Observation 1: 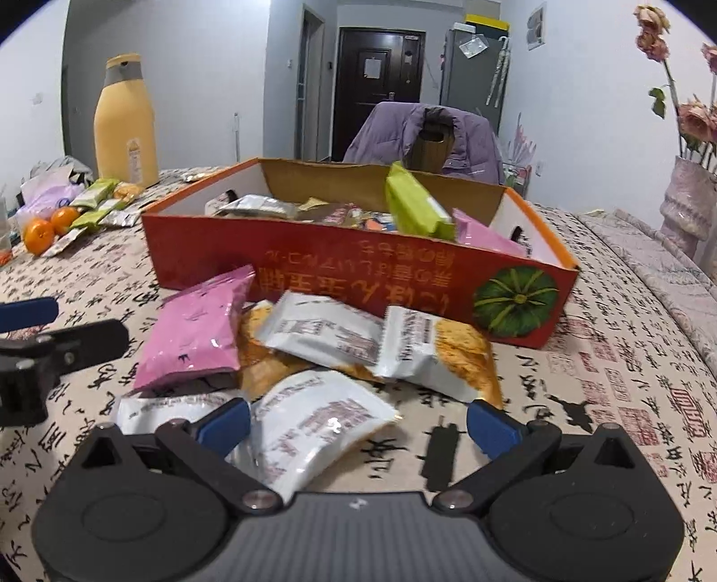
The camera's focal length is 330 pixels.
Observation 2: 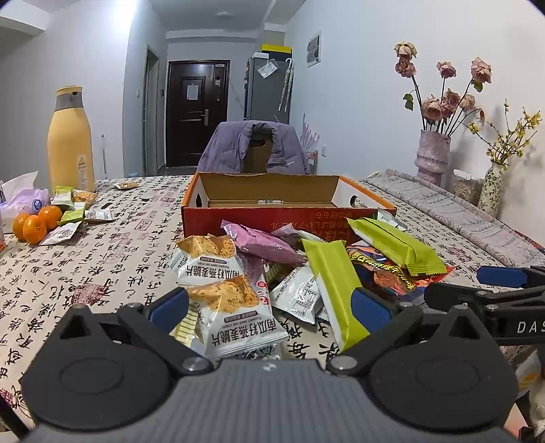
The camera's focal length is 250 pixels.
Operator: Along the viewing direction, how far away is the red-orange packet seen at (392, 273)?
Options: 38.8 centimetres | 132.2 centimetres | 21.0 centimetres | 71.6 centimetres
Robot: 21.0 centimetres
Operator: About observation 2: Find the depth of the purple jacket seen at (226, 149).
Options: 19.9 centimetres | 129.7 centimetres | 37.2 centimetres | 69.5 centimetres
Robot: 129.7 centimetres
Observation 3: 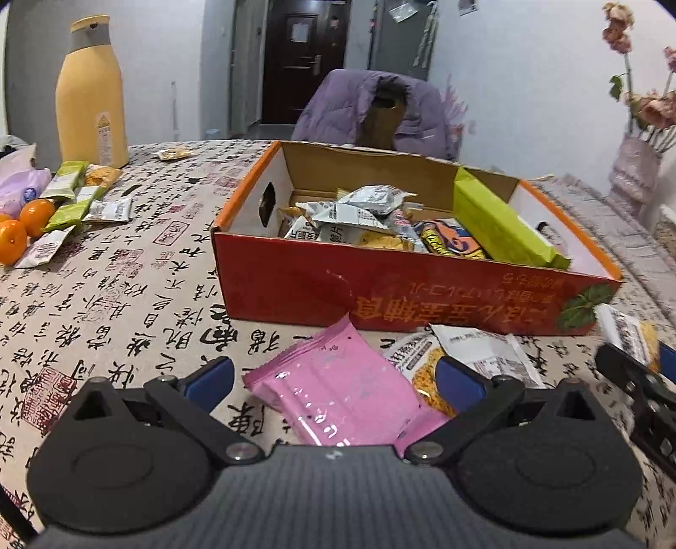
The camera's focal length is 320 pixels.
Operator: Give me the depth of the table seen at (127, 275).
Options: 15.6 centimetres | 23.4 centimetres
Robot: 23.4 centimetres
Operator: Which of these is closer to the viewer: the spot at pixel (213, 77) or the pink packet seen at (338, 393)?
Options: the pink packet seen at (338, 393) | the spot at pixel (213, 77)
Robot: the pink packet seen at (338, 393)
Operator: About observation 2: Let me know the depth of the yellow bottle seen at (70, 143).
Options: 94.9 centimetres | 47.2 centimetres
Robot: 47.2 centimetres
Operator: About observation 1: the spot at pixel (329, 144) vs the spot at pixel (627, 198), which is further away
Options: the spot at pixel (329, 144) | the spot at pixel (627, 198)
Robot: the spot at pixel (329, 144)
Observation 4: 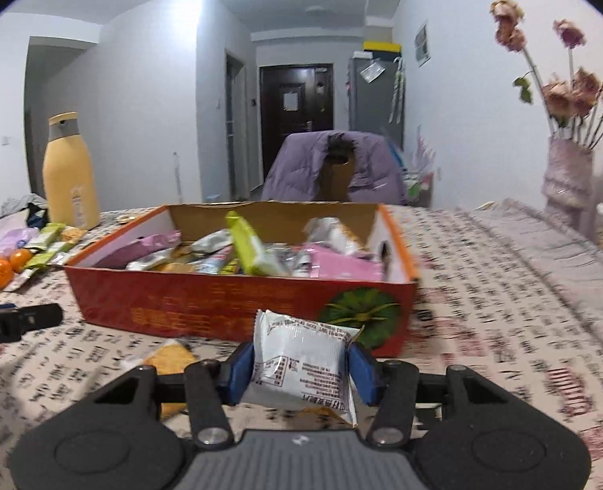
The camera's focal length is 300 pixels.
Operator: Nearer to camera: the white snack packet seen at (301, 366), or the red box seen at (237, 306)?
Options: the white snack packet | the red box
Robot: the white snack packet
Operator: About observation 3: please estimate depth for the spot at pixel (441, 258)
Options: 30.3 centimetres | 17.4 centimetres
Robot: 17.4 centimetres
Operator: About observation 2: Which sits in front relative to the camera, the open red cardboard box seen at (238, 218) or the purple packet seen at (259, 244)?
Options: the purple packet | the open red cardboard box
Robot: the purple packet
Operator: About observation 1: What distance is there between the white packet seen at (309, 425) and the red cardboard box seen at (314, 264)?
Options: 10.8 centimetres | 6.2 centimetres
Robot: 10.8 centimetres
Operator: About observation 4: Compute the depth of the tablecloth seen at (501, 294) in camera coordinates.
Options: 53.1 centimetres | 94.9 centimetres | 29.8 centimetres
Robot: 29.8 centimetres
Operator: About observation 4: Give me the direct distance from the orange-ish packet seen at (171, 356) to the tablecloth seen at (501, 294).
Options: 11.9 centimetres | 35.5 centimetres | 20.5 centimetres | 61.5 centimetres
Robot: 35.5 centimetres
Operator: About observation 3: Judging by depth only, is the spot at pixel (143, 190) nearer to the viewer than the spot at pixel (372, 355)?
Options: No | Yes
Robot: No
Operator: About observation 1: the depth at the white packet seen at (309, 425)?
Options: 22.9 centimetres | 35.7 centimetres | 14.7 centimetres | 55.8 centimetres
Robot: 14.7 centimetres
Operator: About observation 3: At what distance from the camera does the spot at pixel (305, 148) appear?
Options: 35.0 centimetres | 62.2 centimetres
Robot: 35.0 centimetres
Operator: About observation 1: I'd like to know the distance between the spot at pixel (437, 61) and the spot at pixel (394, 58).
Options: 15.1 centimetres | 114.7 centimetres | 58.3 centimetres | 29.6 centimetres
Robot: 58.3 centimetres
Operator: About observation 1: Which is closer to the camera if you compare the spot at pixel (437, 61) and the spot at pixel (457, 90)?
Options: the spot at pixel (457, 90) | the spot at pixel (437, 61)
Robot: the spot at pixel (457, 90)
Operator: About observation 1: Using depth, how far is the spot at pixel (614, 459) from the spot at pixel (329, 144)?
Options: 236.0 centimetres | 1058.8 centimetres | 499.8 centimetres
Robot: 499.8 centimetres
